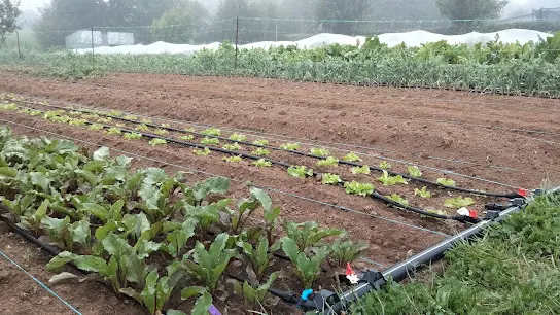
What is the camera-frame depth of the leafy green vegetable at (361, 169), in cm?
462.3
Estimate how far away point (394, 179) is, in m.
4.375
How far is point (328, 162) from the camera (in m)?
4.871
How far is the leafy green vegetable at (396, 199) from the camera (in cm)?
385.0
